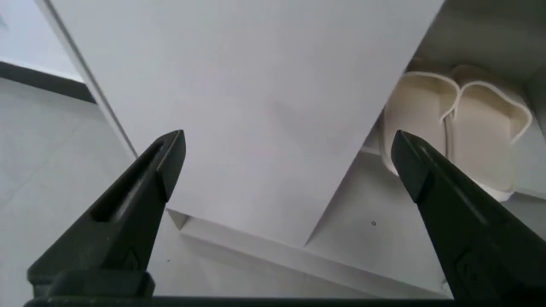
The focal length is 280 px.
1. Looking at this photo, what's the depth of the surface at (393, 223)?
52.5 cm.
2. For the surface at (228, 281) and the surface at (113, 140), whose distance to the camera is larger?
The surface at (113, 140).
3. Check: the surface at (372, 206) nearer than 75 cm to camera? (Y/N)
Y.
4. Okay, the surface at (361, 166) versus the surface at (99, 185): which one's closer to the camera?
The surface at (361, 166).
